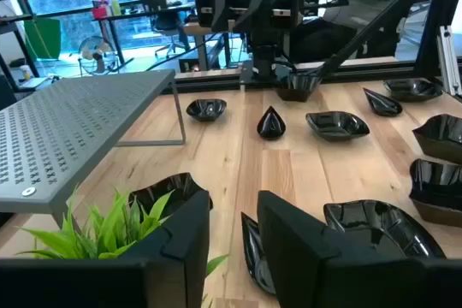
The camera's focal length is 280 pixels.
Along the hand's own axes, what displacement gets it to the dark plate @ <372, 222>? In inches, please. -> 6.0 to the right, then 4.0 down, then 5.6 forward
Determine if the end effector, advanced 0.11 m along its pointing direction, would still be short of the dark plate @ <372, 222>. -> Yes.
